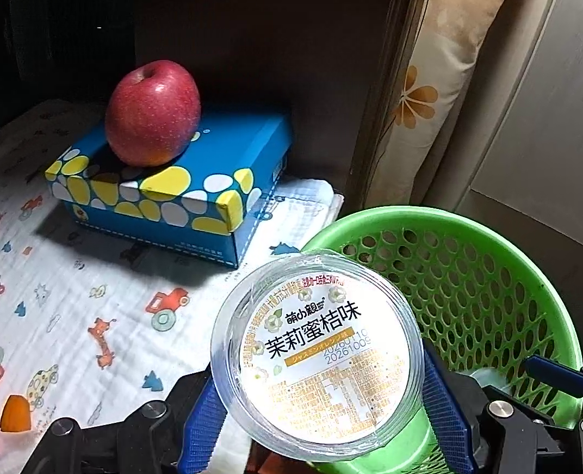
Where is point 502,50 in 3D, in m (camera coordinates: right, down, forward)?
(0.384, -0.364, 0.467)

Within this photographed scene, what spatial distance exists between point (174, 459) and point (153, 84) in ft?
0.828

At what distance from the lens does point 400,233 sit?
31.3 centimetres

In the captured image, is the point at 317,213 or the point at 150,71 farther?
the point at 317,213

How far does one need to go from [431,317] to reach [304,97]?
0.298 meters

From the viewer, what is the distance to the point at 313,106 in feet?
1.097

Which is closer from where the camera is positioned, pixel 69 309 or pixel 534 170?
pixel 69 309

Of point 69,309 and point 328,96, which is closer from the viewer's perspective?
point 69,309

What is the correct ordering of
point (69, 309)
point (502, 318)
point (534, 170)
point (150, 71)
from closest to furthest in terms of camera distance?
point (150, 71) → point (69, 309) → point (502, 318) → point (534, 170)

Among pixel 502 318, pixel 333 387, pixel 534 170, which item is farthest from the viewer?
pixel 534 170

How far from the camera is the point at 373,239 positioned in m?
0.310

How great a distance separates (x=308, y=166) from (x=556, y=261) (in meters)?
0.612

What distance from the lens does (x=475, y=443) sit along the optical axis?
6.0cm

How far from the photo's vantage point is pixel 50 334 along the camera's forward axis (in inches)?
9.75

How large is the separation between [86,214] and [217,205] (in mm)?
184

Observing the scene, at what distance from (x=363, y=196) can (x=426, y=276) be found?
14.7 centimetres

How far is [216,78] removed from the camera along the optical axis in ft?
1.128

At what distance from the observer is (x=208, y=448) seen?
3.22 inches

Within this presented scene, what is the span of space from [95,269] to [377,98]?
0.334 metres

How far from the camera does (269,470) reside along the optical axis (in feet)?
1.328

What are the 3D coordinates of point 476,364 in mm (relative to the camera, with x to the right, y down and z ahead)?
(219, 151, 335)

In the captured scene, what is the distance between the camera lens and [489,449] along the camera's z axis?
58 mm

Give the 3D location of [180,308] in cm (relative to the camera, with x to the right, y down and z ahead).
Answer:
(-9.7, 6.0, 27.4)
